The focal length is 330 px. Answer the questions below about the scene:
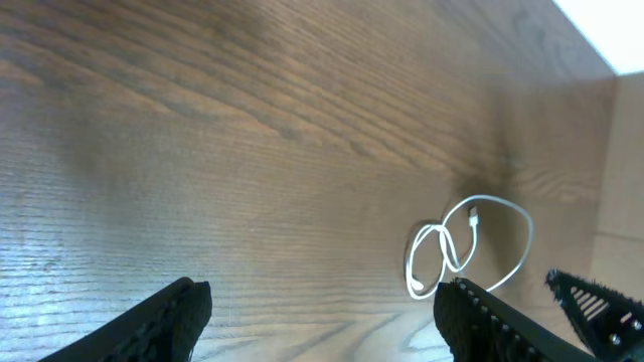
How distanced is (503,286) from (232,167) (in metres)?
0.523

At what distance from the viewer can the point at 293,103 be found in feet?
0.959

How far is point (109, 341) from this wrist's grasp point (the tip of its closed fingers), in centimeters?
5.3

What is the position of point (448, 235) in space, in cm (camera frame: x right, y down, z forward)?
(17.0, 7.5, 45.0)

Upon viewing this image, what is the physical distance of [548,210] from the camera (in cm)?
64.8

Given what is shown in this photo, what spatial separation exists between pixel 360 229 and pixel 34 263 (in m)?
0.266

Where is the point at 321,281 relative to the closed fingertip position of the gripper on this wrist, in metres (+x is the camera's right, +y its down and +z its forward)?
(-0.002, 0.066, 0.233)

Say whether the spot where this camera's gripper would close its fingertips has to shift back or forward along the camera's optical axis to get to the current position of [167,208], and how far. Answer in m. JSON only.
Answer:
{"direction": "forward", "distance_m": 0.143}

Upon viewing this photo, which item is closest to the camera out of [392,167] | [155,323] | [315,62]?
[155,323]

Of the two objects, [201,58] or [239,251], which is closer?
[201,58]

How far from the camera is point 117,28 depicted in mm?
211

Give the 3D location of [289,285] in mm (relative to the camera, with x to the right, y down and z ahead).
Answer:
(-33, 97, 306)

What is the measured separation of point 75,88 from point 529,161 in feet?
2.118

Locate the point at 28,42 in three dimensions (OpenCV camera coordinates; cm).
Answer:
(-17.1, -8.0, 18.8)

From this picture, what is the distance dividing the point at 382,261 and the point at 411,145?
0.463 feet

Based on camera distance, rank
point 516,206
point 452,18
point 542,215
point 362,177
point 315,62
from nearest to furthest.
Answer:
point 315,62
point 362,177
point 452,18
point 516,206
point 542,215

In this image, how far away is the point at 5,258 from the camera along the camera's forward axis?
190 millimetres

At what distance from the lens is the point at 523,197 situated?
0.577m

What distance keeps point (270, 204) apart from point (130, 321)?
0.220 metres

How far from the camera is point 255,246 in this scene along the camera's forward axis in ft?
0.927

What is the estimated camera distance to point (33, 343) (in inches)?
7.88

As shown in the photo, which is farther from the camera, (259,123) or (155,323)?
(259,123)

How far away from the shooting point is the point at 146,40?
0.221 metres

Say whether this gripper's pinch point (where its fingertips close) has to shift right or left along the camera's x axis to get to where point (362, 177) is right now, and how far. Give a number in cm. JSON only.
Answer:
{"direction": "right", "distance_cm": 4.2}

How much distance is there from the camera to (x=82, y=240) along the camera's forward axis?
0.210 m

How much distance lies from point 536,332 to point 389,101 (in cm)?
32.2

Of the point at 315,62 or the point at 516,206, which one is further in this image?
the point at 516,206
